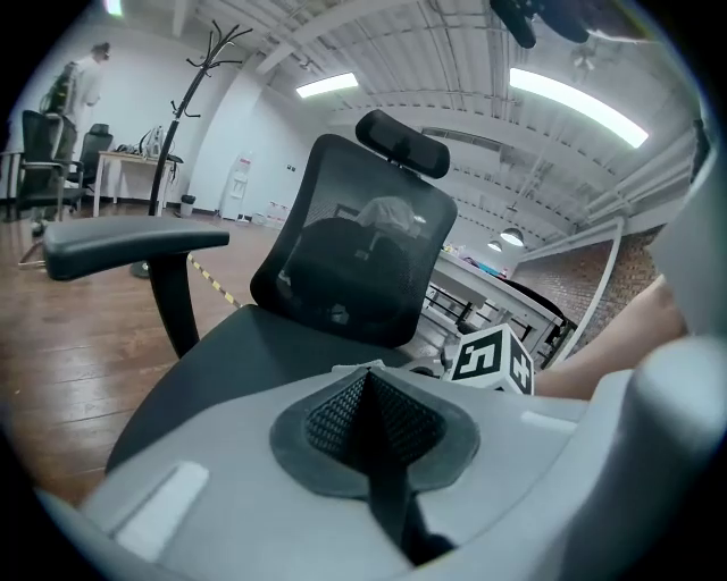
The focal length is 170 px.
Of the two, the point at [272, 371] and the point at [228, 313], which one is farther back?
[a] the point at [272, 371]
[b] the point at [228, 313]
b
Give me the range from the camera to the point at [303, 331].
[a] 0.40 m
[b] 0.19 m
a
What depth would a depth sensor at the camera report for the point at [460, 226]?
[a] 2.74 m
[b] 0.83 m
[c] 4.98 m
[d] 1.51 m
c
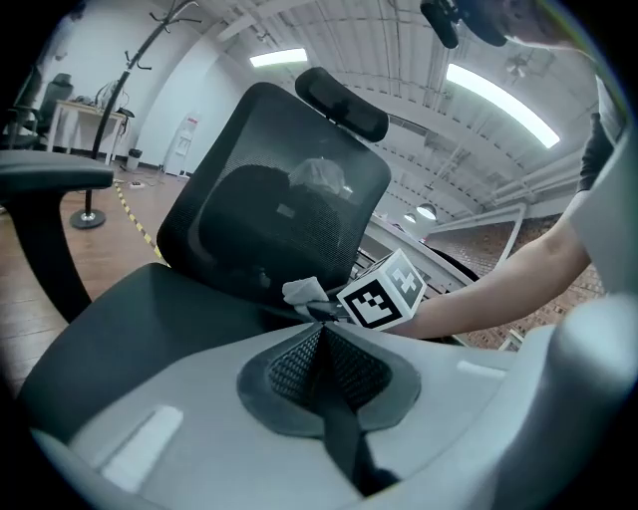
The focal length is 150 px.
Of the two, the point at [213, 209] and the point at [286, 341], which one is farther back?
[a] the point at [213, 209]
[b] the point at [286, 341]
a
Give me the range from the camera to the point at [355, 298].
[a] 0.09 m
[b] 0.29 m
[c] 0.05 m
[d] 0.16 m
d
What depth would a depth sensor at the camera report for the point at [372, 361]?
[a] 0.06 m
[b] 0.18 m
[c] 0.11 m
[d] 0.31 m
a
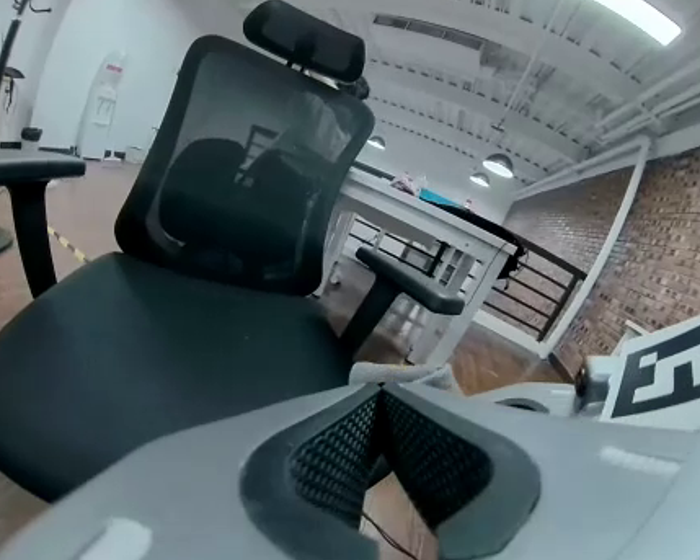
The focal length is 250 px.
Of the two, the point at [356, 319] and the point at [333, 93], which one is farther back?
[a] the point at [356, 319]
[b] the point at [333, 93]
b
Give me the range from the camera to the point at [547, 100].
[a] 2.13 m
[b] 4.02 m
a
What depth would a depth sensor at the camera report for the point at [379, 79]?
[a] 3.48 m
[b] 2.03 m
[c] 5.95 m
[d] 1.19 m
a
